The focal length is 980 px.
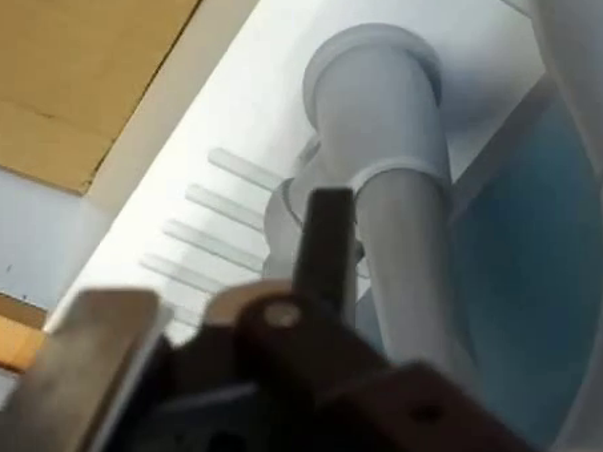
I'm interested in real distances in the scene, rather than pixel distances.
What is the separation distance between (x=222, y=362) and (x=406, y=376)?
0.028 meters

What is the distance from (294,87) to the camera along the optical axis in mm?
352

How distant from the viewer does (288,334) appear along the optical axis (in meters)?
0.116

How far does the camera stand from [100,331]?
0.379ft

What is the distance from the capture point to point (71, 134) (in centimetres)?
46.4

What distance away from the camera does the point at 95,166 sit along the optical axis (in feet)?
1.555

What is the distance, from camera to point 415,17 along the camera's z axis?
1.099ft

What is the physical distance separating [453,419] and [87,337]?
45 millimetres

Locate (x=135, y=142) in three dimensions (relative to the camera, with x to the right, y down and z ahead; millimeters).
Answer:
(-69, -36, 423)

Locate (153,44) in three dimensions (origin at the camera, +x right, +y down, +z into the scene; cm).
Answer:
(-6.5, -8.2, 44.0)

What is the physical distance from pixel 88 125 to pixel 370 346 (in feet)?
1.213

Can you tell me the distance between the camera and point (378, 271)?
256 millimetres

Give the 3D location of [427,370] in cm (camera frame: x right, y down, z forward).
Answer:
(1.3, 1.5, 10.2)

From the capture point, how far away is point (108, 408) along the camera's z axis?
10.4 cm

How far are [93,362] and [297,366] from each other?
22 mm

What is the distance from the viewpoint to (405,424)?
9.2 centimetres
